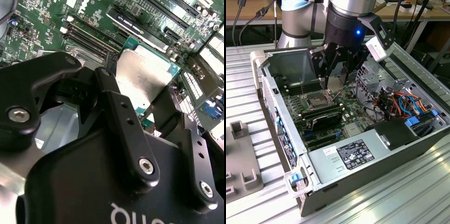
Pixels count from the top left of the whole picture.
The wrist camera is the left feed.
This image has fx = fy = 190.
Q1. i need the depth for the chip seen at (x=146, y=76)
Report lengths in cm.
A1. Roughly 15 cm.

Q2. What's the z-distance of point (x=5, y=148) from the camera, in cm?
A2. Estimated at 6 cm.

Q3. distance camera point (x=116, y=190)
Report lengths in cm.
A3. Around 6 cm.

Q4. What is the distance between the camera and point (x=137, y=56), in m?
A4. 0.14 m, roughly.

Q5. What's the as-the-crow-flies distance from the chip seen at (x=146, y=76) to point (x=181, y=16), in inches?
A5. Roughly 7 in.

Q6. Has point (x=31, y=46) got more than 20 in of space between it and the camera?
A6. No.

